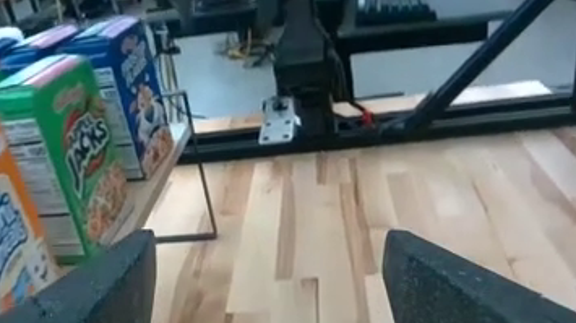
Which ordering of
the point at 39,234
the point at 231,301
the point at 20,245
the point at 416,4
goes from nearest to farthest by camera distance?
the point at 20,245 → the point at 39,234 → the point at 231,301 → the point at 416,4

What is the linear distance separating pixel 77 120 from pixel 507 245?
421 mm

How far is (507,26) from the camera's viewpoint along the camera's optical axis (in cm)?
69.2

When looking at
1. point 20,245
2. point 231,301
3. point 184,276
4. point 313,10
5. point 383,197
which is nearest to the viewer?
point 20,245

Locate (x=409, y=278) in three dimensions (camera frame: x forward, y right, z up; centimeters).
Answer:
(9.7, 2.1, -2.1)

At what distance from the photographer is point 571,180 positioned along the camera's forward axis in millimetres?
629

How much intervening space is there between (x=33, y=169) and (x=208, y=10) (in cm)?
91.2

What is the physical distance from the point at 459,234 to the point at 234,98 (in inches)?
117.33

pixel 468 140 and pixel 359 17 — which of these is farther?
pixel 359 17

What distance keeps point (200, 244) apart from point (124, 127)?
0.748 feet

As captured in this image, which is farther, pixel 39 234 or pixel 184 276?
pixel 184 276

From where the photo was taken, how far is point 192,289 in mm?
528

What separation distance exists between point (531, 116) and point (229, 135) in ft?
1.393

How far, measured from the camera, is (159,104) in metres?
0.466

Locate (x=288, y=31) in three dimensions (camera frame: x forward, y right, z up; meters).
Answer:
(0.708, -0.003, 0.174)

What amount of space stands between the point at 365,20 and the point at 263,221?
2.128 ft

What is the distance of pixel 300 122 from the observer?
0.780 metres

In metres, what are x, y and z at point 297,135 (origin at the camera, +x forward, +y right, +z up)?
(0.781, 0.011, 0.038)

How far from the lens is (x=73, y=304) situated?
6.9cm

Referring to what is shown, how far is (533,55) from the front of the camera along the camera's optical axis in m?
2.724

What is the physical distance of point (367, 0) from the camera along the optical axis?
1.208m

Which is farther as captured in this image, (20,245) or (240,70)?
(240,70)

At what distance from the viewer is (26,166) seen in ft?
0.972
